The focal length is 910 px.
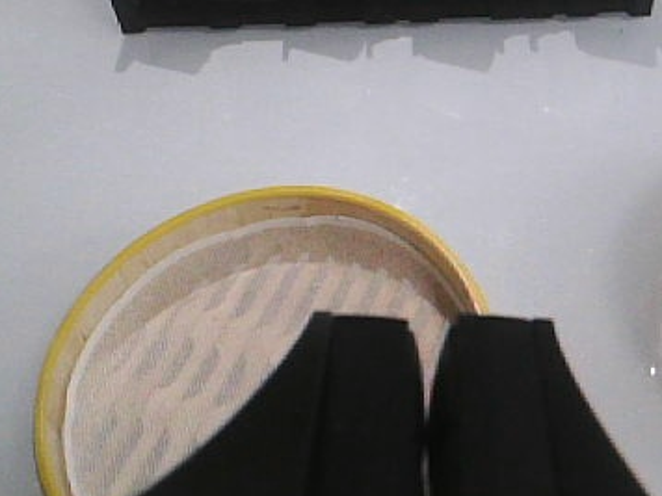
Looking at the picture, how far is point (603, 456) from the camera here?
0.286 feet

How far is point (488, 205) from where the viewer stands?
0.570 m

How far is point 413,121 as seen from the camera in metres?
0.619

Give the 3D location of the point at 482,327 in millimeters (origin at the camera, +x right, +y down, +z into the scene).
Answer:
(18, 10, 111)

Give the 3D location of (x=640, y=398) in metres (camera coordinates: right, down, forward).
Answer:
(0.164, 0.080, 0.479)

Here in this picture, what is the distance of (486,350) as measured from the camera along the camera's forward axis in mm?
107

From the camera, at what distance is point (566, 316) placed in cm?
51.6

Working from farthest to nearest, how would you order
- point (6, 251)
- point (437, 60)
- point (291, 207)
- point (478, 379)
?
point (437, 60)
point (6, 251)
point (291, 207)
point (478, 379)

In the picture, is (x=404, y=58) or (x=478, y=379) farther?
(x=404, y=58)

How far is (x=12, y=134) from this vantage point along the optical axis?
25.61 inches

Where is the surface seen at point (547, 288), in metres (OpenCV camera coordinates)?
(0.127, 0.024, 0.529)

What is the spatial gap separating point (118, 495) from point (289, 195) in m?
0.176

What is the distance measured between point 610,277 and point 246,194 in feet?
0.714

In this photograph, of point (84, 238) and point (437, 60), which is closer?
point (84, 238)

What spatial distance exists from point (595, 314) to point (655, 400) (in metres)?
0.059

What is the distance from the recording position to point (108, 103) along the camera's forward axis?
660 millimetres

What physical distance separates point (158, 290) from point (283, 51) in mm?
233

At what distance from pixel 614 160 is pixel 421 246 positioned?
0.169 metres

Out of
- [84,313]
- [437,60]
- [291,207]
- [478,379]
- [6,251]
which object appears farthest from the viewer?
[437,60]

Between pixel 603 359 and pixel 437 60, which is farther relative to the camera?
pixel 437 60

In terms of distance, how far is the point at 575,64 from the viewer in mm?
633

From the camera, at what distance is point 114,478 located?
472 millimetres

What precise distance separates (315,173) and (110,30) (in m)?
0.219
